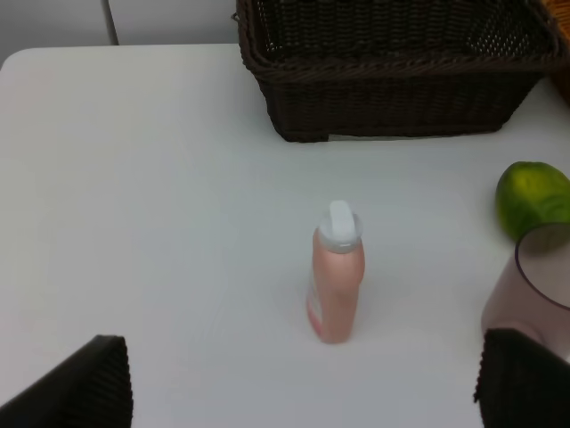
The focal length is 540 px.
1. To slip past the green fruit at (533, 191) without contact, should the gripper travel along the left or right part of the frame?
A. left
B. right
A
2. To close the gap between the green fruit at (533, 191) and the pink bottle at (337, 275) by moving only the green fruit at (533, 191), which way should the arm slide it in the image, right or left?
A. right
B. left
B
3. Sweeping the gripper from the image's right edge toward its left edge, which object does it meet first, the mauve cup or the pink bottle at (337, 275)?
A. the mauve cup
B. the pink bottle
A
